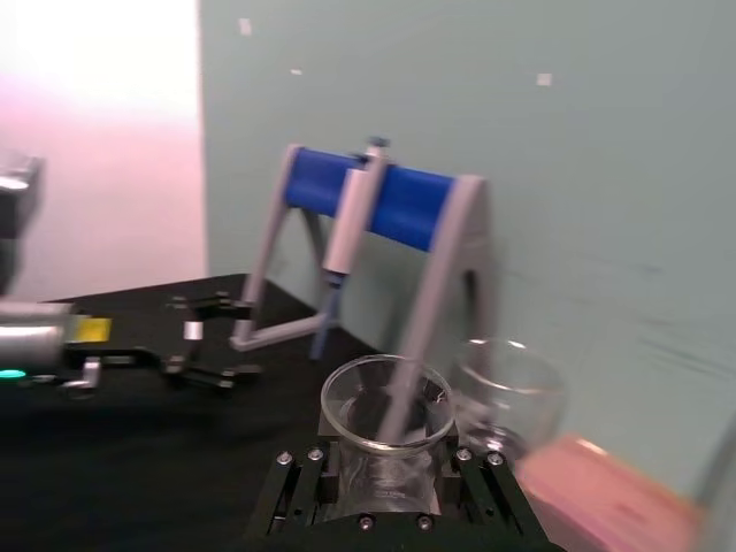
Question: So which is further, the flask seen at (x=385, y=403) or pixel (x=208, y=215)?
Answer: Pixel (x=208, y=215).

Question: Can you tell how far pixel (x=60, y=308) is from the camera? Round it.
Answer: 0.35 m.

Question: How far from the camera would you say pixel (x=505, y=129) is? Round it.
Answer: 0.44 m.

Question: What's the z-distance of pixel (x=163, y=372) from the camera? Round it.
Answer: 0.36 m.

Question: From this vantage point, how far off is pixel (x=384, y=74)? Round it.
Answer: 0.56 m.

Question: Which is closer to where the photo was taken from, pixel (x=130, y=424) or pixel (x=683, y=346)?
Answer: Pixel (x=683, y=346).

